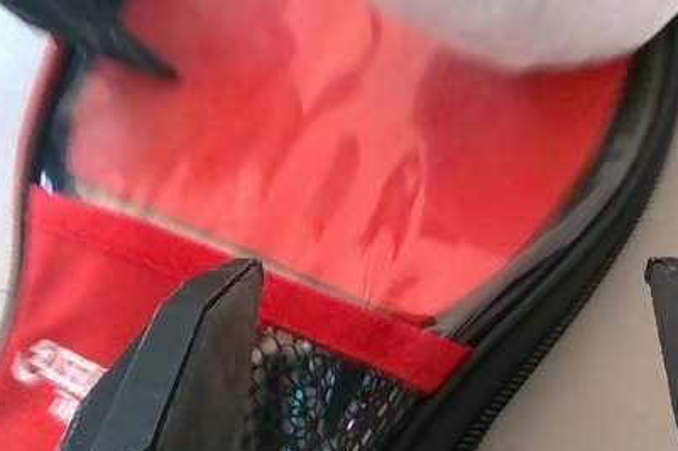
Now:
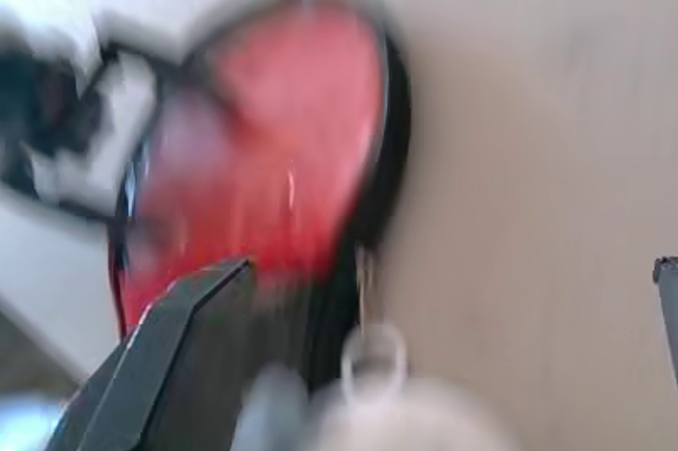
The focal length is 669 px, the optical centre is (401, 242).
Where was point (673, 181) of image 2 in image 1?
out of view
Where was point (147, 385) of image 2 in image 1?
on the gripper
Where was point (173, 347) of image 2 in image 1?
on the gripper
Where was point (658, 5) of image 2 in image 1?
out of view
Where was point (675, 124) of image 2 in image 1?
out of view
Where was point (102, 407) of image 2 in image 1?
on the gripper
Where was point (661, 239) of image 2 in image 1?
out of view
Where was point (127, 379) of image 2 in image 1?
on the gripper
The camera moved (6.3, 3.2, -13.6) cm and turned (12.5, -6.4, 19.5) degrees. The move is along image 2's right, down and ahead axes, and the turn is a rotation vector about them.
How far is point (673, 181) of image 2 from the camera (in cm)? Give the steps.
Match in image 1: out of view, so can't triangulate
Depth by eye ~ 24.0 cm
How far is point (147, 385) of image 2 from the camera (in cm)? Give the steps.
Match in image 1: it moves with the camera, so can't triangulate
Depth by eye ~ 8.0 cm
